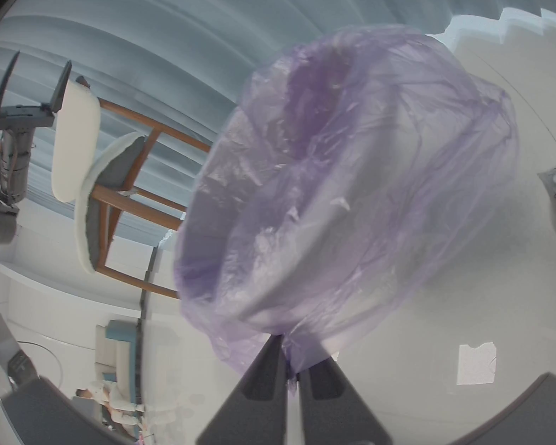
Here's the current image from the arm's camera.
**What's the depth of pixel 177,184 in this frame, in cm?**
108.3 cm

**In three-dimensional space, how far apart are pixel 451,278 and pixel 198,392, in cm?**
84.9 cm

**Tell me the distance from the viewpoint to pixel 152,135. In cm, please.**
51.5 cm

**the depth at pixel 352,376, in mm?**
199 mm

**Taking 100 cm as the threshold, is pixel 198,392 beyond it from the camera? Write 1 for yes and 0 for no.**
0

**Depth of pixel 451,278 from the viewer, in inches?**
6.2 in

